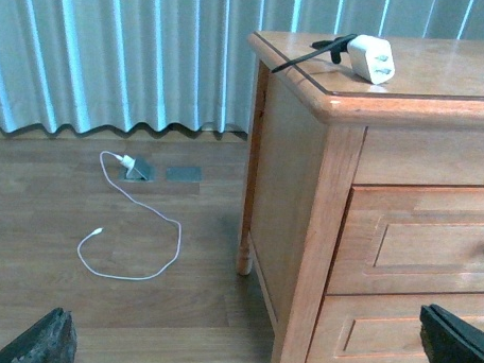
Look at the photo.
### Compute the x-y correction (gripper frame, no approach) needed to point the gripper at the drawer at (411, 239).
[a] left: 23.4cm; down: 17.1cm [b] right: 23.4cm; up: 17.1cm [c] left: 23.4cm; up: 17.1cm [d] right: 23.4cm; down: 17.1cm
[d]

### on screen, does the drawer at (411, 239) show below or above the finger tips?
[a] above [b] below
[a]

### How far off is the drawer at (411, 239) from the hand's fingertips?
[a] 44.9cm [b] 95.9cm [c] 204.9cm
[a]

